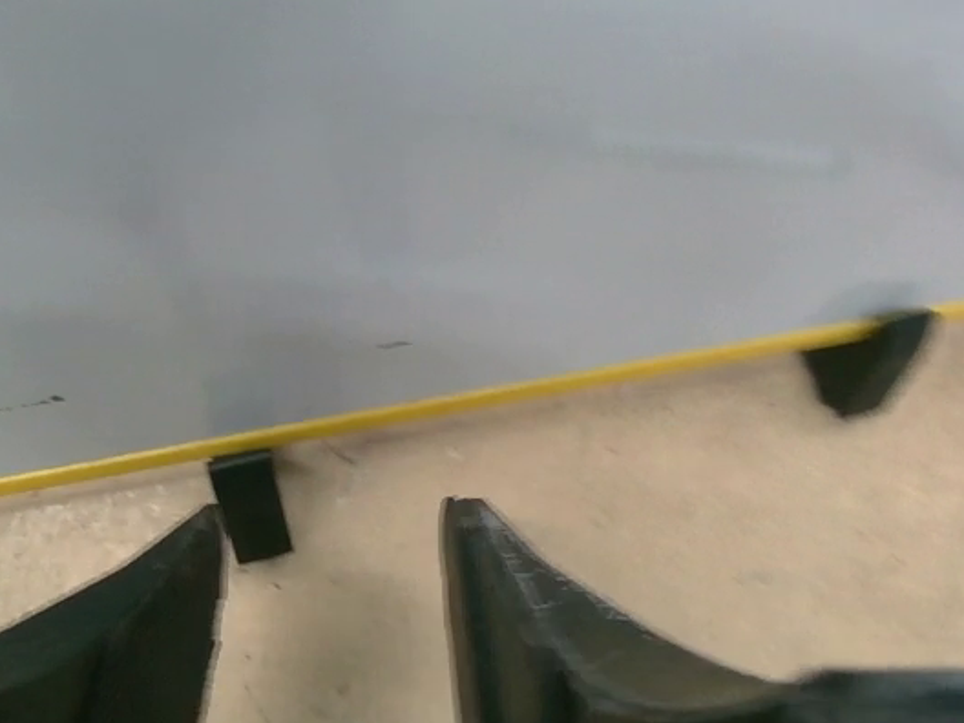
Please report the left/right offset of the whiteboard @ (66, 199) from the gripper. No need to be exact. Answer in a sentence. Measured sideways from the fingers, the position of the whiteboard @ (66, 199) is 4 cm to the left.
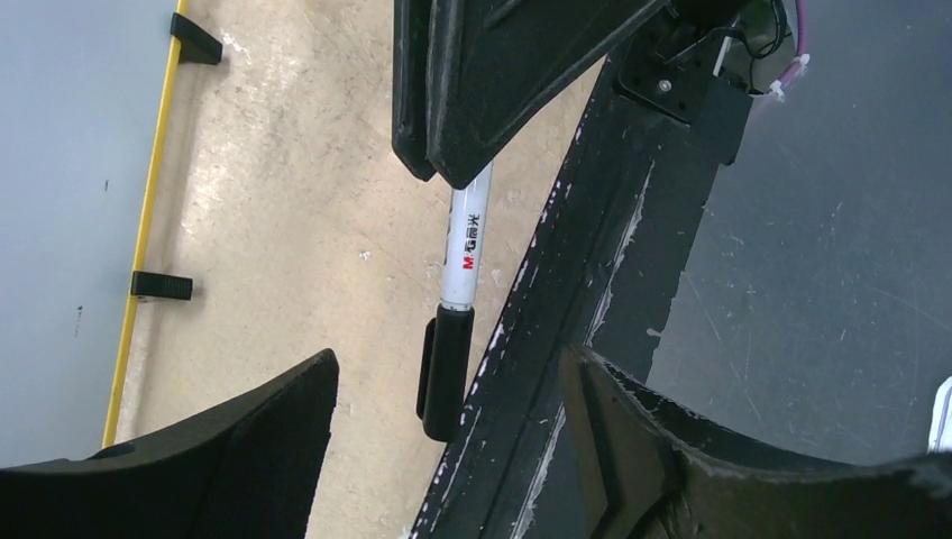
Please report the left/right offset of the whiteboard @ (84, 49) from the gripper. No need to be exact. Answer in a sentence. Measured sideways from the fingers, the position of the whiteboard @ (84, 49) is 18 cm to the left.
